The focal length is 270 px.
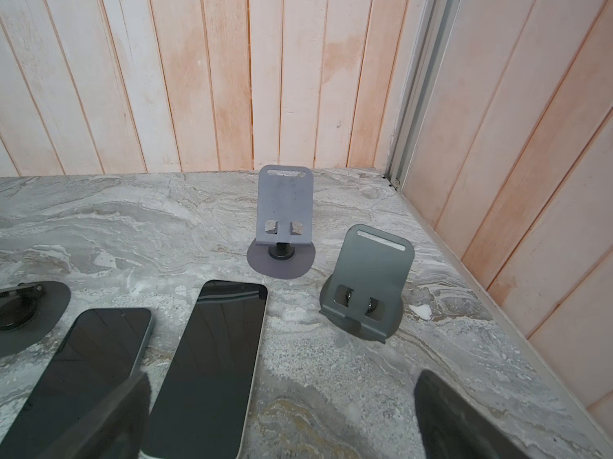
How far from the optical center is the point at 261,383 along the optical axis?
222mm

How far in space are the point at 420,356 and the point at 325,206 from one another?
0.237m

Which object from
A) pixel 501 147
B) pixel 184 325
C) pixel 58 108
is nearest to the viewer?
pixel 184 325

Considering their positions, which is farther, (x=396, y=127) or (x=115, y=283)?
(x=396, y=127)

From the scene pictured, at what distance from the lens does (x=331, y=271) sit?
326mm

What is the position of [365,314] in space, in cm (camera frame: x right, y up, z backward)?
(5.0, -7.0, -24.7)

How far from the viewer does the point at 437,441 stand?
8.5 cm

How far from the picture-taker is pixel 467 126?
0.411 meters

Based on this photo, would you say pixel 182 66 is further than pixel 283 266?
Yes

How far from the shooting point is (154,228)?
357 mm

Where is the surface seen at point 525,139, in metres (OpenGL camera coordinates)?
(0.245, 0.095, -0.334)

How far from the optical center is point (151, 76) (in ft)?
1.374

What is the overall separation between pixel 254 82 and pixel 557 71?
380 mm

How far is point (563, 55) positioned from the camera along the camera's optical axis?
293 millimetres

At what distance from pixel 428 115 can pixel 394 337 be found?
14.78 inches

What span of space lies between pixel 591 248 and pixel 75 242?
1.835 ft

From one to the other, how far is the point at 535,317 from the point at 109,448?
0.404m

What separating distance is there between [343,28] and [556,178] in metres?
0.342

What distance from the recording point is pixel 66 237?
32.9 centimetres

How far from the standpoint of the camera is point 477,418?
7.2 cm

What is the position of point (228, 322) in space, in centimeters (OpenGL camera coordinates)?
(-7.4, -8.1, -25.0)

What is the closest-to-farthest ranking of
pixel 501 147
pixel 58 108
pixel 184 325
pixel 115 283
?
pixel 184 325
pixel 115 283
pixel 501 147
pixel 58 108
